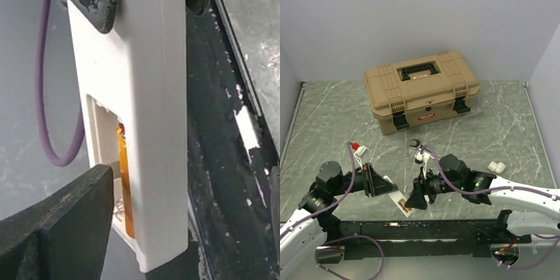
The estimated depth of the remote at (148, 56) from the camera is 11.7 cm.
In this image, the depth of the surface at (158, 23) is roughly 11.4 cm.
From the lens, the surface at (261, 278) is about 27.6 cm away.
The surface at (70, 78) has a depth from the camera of 41.6 cm.
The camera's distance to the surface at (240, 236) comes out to 28.9 cm.
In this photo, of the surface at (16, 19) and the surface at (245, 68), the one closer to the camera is the surface at (245, 68).
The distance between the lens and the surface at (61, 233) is 9.9 cm.
